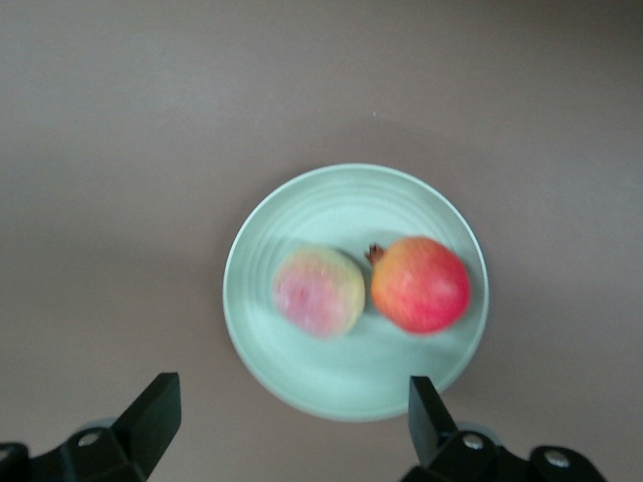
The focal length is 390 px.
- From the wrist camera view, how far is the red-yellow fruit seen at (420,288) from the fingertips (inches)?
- 5.9in.
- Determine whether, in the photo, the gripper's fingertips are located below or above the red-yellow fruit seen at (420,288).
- Below.
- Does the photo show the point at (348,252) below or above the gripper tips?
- Above.
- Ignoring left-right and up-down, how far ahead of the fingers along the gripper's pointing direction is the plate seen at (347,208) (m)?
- 0.181m.
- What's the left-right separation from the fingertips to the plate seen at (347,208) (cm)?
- Right: 3.2cm.
